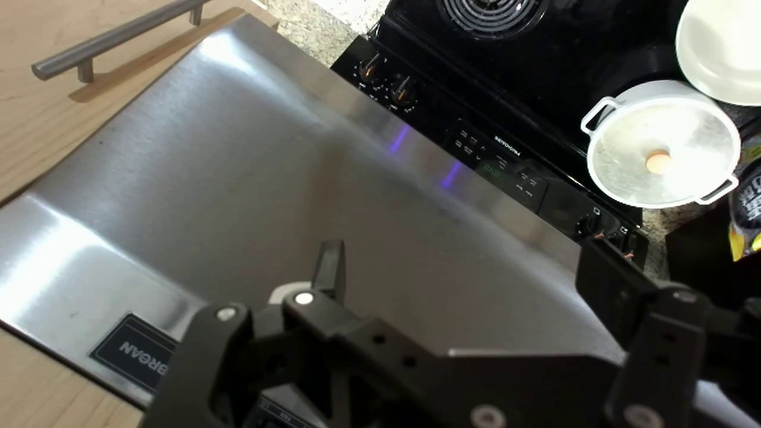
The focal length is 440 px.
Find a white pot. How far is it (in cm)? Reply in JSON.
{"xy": [662, 119], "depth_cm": 81.6}
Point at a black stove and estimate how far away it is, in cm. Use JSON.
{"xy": [492, 70], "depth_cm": 97.4}
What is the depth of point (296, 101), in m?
0.219
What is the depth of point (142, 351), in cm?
25.2
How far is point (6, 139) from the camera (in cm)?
28.3
